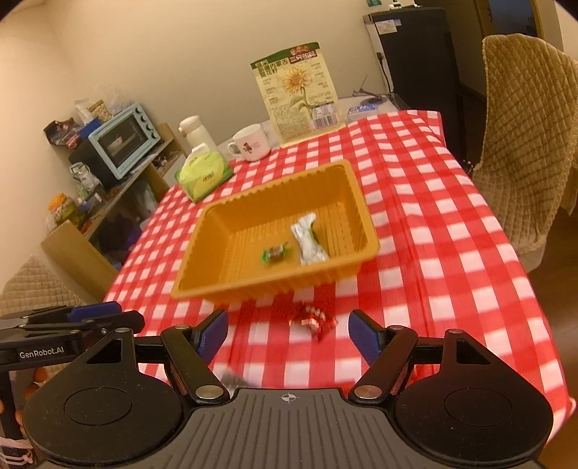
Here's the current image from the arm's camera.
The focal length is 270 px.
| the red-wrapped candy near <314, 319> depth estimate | 0.303 meters |
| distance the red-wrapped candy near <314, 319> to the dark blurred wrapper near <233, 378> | 0.117 meters |
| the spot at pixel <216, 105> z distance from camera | 1.296 meters |
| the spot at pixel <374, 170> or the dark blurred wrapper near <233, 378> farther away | the spot at pixel <374, 170> |
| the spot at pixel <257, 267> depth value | 0.417 meters |
